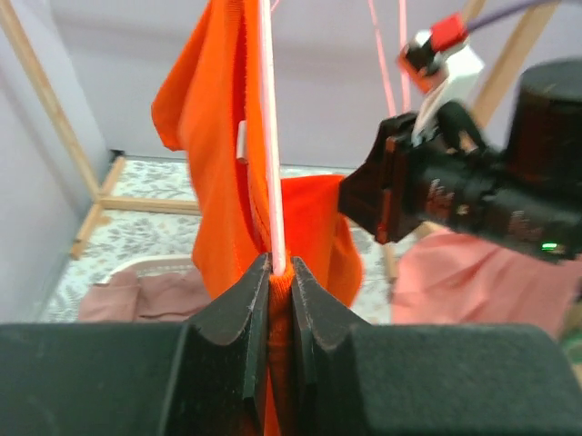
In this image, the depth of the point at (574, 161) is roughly 18.3 cm.
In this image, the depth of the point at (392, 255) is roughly 68.0 cm.
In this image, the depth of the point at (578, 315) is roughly 41.0 cm.
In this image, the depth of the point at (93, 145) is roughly 80.5 cm.
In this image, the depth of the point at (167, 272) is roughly 57.1 cm.
